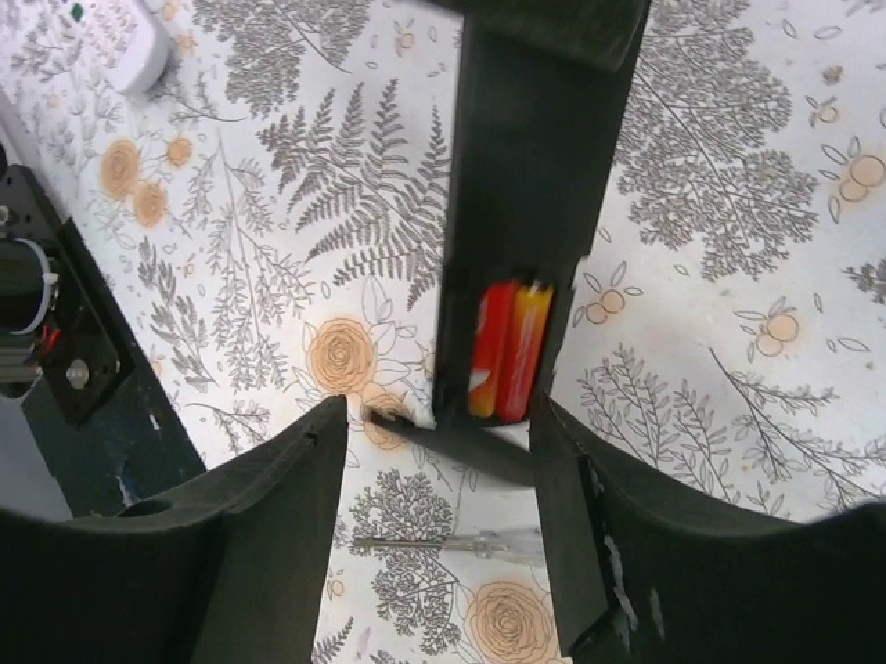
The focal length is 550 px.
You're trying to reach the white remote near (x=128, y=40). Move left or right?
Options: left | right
left
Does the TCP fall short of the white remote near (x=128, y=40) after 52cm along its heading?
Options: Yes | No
No
